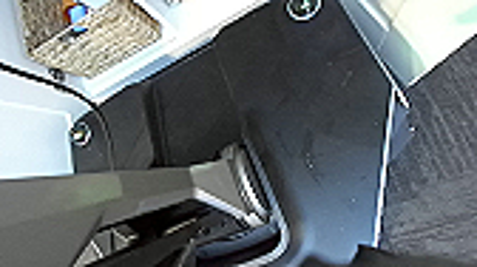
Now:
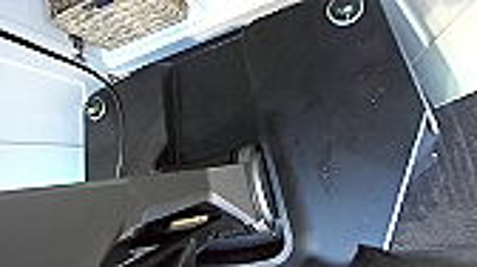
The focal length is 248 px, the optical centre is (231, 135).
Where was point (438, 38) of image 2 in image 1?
[395, 20]
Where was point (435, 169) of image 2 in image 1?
[420, 146]
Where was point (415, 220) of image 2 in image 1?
[410, 199]
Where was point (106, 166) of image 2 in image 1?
hidden
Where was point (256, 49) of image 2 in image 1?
[228, 54]
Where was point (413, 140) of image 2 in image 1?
[385, 116]
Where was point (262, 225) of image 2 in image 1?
[255, 219]
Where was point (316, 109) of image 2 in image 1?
[292, 101]
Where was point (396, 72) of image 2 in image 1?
[359, 55]
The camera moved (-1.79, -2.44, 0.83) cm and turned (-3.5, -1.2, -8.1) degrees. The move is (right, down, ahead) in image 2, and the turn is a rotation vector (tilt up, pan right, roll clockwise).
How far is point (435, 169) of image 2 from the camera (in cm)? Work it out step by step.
In image 1: (420, 146)
Lens distortion: small
Corrected for the turn = (420, 146) rotated by (3.5, 1.2, 8.1) degrees = (425, 158)
Shift in y = 158 − 169 = -11 px
Pixels from centre = 158 − 135 = 23 px
Depth = (focal length × move down − pixels from centre × move ahead) / shift = (248 × (-2.44) − 23 × 0.83) / (-11) = (-605.12 − 19.09) / (-11) = -624.21 / (-11) = 56.7 cm
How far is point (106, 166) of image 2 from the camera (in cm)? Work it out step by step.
In image 1: hidden, so can't triangulate
Depth by eye ≈ 53.5 cm
